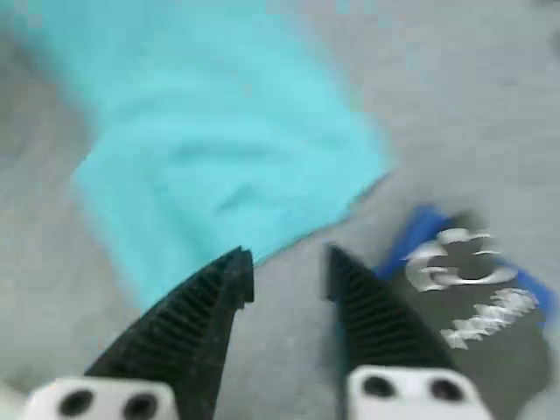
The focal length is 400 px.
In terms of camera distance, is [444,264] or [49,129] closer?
[49,129]

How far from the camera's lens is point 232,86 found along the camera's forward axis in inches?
10.51

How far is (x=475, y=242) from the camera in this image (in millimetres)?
308

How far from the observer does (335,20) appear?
0.28m

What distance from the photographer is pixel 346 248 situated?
1.030 ft

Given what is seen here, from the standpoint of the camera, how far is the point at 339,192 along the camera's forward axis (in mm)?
304

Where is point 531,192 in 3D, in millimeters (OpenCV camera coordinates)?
(229, -10, 356)

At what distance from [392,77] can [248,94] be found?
0.369 ft

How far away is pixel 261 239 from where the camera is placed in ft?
0.96

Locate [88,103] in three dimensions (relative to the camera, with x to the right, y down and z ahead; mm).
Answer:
(-114, -62, 245)

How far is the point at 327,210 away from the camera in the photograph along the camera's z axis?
0.30m

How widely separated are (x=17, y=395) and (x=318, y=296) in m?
0.22

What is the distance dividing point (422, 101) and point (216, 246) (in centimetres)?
19.2

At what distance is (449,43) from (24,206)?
0.32m

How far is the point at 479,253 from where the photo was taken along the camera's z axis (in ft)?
1.02

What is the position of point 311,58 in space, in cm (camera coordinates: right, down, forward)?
(2.6, -10.3, 28.0)

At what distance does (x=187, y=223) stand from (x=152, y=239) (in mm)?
25

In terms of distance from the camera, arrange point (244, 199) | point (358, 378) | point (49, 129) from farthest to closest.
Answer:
point (244, 199) → point (49, 129) → point (358, 378)

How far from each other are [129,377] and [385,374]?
0.162ft

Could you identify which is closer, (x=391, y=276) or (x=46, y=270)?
(x=46, y=270)

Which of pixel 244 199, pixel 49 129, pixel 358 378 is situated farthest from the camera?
pixel 244 199

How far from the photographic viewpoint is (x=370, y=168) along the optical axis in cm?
30.7

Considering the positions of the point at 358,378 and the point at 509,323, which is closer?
the point at 358,378
